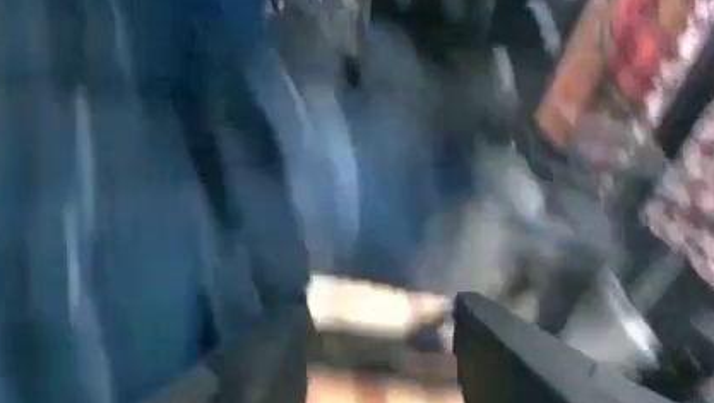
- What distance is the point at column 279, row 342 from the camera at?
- That's 7.9 cm.
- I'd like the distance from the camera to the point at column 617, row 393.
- Maybe 6.7 cm.
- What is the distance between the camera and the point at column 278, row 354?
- 7.5 cm or so.
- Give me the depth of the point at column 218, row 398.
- I'd say 6.3 cm.
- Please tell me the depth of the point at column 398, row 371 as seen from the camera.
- Somewhere near 73.9 cm.
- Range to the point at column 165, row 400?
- 6.2 cm or so.
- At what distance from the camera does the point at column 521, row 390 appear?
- Roughly 7.6 cm from the viewpoint.
